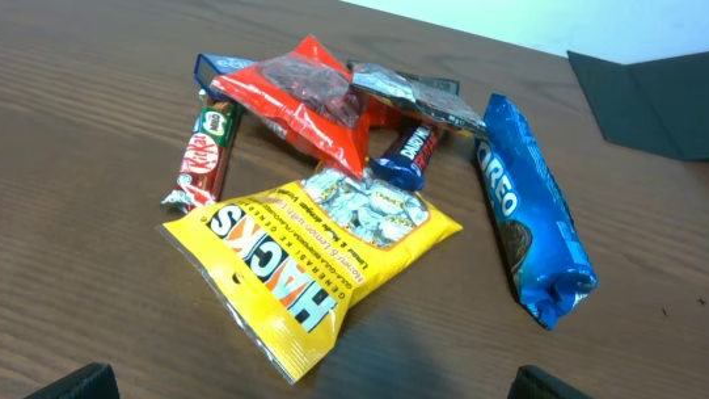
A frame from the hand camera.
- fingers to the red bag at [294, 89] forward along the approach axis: 0.23 meters.
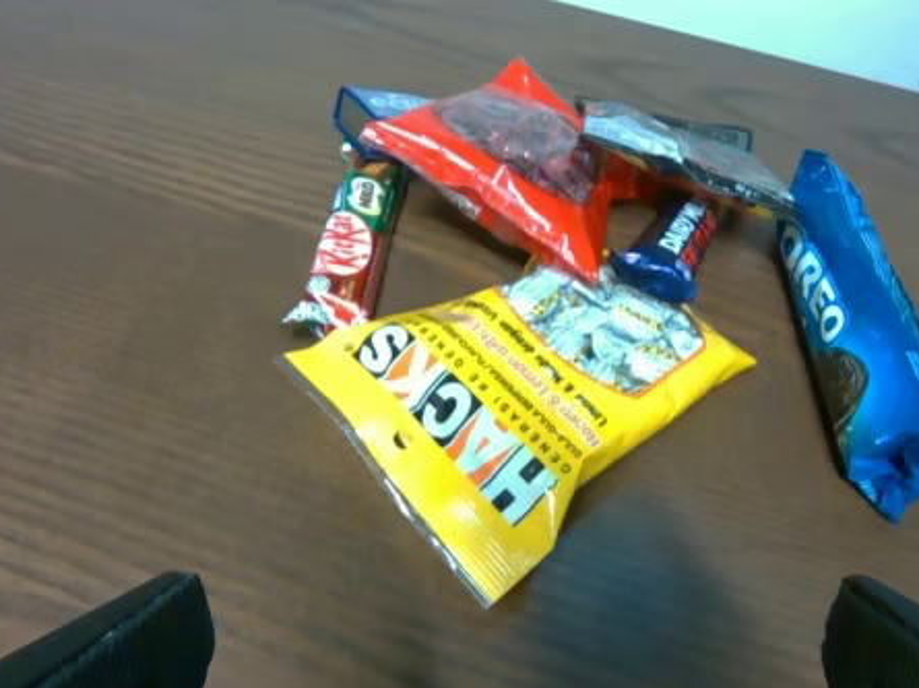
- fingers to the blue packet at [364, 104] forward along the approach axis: 0.27 meters.
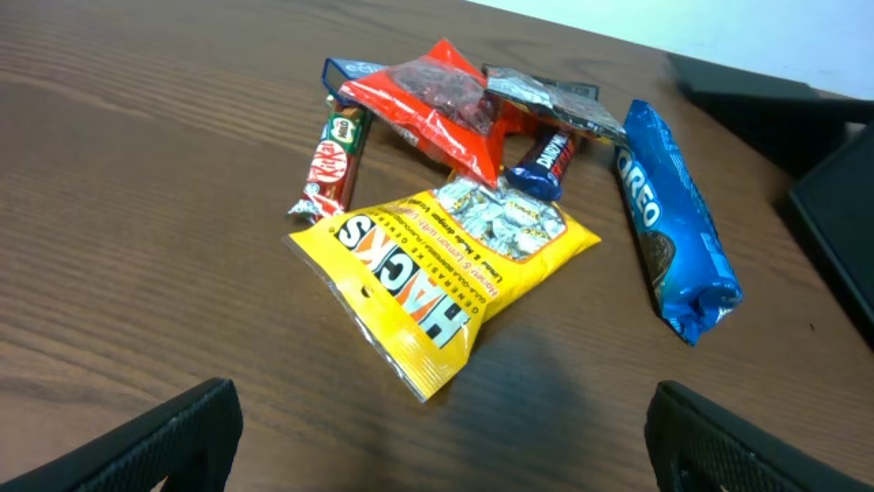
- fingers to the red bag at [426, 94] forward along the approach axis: 0.23 meters.
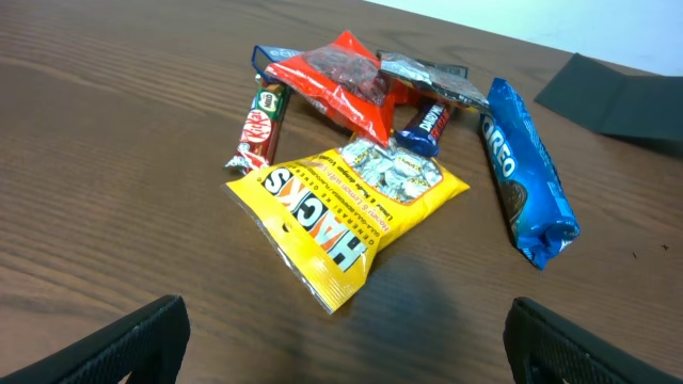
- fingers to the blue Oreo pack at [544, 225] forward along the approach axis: 0.14 meters.
